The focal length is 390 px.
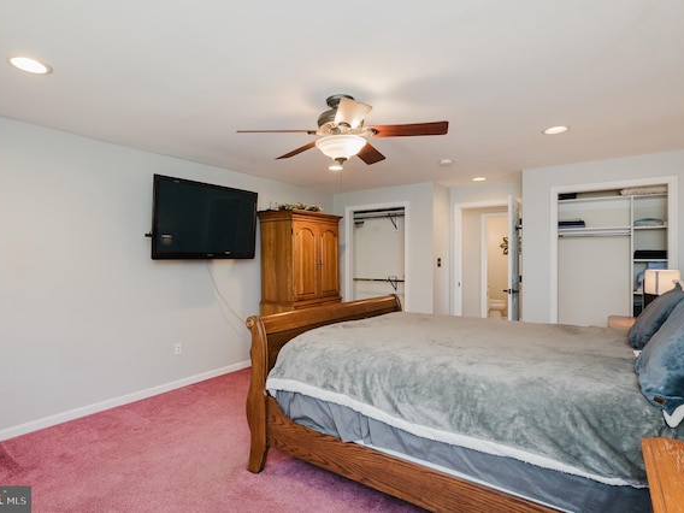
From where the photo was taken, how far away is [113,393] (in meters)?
3.52

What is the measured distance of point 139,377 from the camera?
373cm

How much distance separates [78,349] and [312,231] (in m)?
2.73

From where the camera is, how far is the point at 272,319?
2479mm

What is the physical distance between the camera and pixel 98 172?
3.42 m

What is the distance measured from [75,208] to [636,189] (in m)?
5.43

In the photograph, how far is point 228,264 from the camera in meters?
4.58

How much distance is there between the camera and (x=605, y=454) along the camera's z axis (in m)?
1.49

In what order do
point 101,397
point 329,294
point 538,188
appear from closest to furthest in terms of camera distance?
point 101,397, point 538,188, point 329,294

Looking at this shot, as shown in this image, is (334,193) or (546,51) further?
(334,193)

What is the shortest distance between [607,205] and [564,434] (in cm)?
378

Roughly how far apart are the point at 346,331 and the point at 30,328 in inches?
98.0

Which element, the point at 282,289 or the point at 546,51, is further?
the point at 282,289

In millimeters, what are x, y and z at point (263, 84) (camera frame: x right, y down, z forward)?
(-473, -1023, 2330)

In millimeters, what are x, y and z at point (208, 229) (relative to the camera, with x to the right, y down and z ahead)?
(-1378, -280, 4021)

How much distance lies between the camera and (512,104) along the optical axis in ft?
8.67

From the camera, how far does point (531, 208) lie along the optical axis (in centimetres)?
441

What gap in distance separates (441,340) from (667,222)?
309cm

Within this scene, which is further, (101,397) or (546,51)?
(101,397)

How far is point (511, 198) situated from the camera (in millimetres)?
4233

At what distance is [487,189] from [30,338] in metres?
5.28

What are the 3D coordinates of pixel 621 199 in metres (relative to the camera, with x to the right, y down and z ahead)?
(3.06, -0.63, 4.36)

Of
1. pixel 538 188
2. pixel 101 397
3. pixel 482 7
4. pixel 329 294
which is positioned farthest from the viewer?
pixel 329 294
